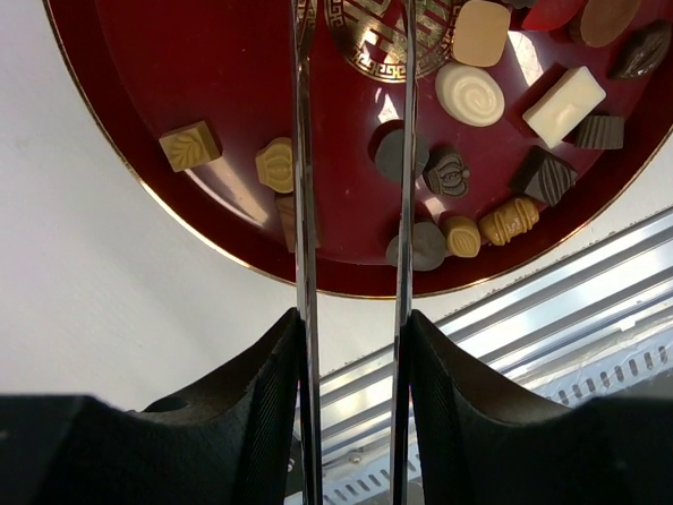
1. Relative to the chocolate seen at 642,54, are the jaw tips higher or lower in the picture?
lower
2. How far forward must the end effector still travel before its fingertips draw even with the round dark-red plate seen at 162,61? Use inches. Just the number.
5.3
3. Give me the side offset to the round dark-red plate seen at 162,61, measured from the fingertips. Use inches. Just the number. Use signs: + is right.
-3.7
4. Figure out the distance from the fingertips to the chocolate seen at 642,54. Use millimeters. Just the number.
200
